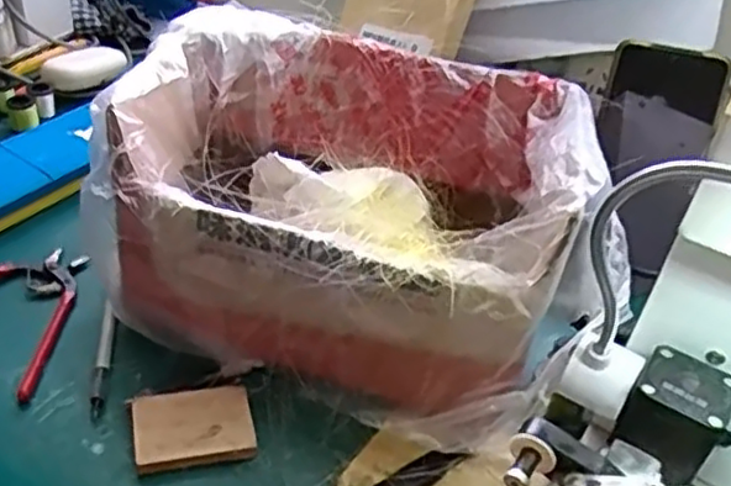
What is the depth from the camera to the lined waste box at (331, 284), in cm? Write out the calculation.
Edges: (88, 152), (568, 265)
Actual span across the view ≈ 32.7 cm
Span in the image = √((568 - 88)² + (265 - 152)²) = 493 px
Focal length ≈ 760 px
Distance = focal length · actual span / span in the image = 760 · 32.7 / 493 = 50.4 cm
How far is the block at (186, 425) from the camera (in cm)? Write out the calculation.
Edges: (131, 437), (252, 419)
Actual span across the view ≈ 7.5 cm
Span in the image = √((252 - 131)² + (437 - 419)²) = 122 px
Distance = focal length · actual span / span in the image = 760 · 7.5 / 122 = 46.7 cm
